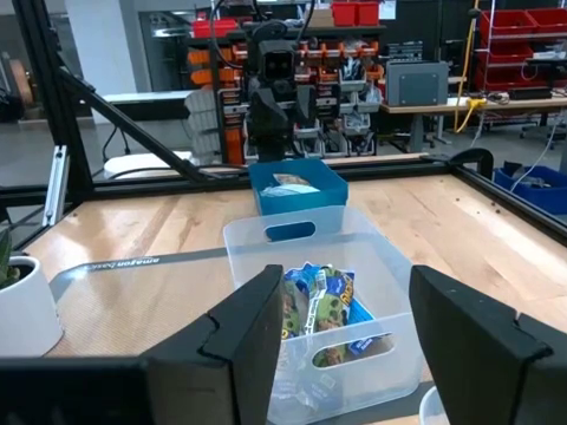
**Question:** Point 475,293 and point 469,165: which of them is farther from the lens?
**Answer:** My answer is point 469,165.

**Question:** Point 274,66 is less than 34 centimetres from camera, true?
**Answer:** No.

**Question:** Is point 391,124 further back in the scene than point 40,342?
**Answer:** Yes.

**Question:** Tell me how far into the scene point 90,230 sits, measured from the camera. Measure in centimeters.
**Answer:** 60.6 centimetres, roughly.

**Question:** At what distance from the camera does point 197,209 appear? Measure in centimeters.
**Answer:** 65.6 centimetres from the camera.

